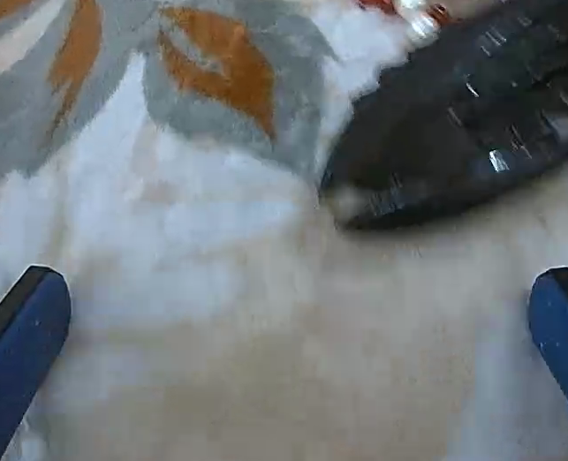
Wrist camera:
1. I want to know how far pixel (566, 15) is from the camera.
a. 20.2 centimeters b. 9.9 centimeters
b.
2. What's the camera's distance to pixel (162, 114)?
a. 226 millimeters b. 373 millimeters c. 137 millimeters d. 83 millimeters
c.
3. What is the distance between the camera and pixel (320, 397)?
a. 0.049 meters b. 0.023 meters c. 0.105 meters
c.
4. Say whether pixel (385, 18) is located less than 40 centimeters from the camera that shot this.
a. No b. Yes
b.
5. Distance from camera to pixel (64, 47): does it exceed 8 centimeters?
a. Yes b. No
a.
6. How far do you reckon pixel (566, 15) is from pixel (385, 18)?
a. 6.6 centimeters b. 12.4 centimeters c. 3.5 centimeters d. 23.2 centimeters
a.
